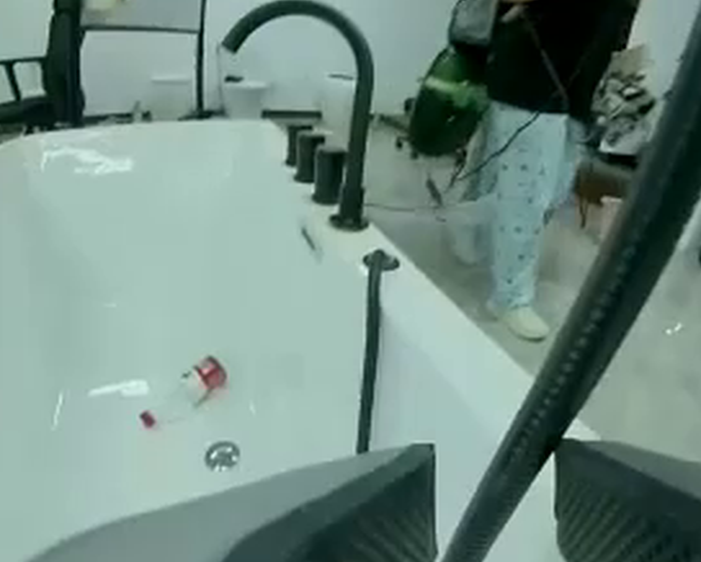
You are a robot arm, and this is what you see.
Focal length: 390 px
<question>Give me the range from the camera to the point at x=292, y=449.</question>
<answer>I'd estimate 2.2 feet.</answer>
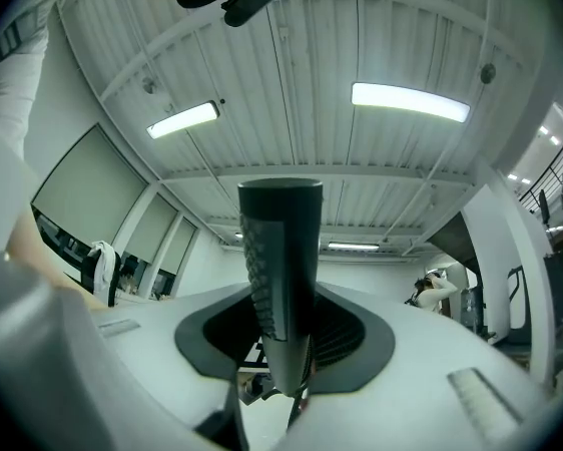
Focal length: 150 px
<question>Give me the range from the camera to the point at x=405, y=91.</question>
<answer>I'd estimate 2.2 feet.</answer>
